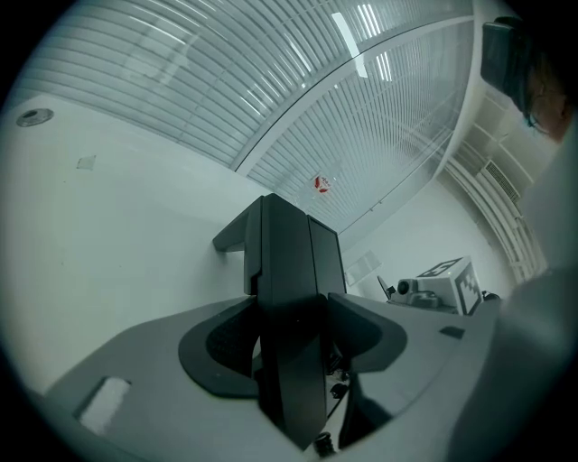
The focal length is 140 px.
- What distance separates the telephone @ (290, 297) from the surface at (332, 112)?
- 49.2 centimeters
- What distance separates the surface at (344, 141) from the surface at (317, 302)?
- 55.2 centimeters
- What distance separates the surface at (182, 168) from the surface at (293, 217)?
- 22.0 centimeters
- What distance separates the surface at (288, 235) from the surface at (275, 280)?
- 3.5 centimeters
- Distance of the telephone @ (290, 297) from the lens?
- 9.5 centimeters
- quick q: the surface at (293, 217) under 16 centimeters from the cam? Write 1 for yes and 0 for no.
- 1
